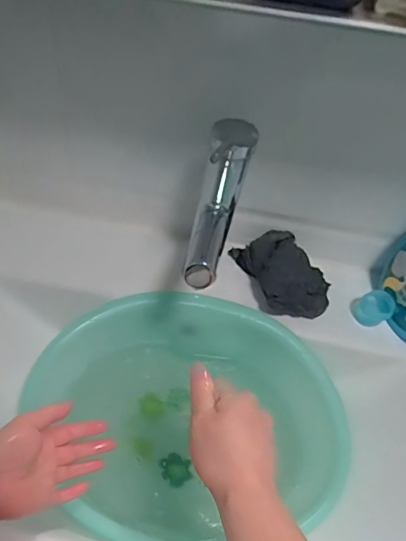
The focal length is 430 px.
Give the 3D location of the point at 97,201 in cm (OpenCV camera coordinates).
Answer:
(-16.1, -9.1, 67.7)

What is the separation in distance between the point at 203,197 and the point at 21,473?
361mm

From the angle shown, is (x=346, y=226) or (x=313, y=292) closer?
(x=313, y=292)

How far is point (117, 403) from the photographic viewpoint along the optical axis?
0.582 metres

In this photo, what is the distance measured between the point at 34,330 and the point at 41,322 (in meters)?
0.016

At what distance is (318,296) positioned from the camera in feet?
1.916

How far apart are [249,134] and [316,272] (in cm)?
19.1

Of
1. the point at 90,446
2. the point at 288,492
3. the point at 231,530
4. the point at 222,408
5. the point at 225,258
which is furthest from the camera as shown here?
the point at 225,258

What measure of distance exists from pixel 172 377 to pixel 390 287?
0.310m

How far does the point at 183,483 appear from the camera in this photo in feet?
1.749

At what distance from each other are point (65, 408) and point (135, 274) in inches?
12.86

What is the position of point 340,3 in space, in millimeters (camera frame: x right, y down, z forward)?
(94, -183, 414)

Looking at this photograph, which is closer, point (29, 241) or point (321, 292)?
point (321, 292)

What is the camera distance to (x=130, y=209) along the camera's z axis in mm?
669

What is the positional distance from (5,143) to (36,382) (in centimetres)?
31.5

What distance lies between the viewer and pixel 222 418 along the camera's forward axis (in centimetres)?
32.8

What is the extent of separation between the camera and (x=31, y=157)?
0.630 meters

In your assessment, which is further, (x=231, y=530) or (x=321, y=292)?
(x=321, y=292)

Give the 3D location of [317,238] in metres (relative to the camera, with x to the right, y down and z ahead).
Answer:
(0.155, -0.031, 0.689)

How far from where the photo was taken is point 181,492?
0.528m

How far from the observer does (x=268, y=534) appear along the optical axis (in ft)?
0.859

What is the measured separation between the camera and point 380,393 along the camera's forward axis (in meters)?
0.588

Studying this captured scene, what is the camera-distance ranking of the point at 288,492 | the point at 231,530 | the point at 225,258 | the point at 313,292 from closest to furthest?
the point at 231,530 → the point at 288,492 → the point at 313,292 → the point at 225,258
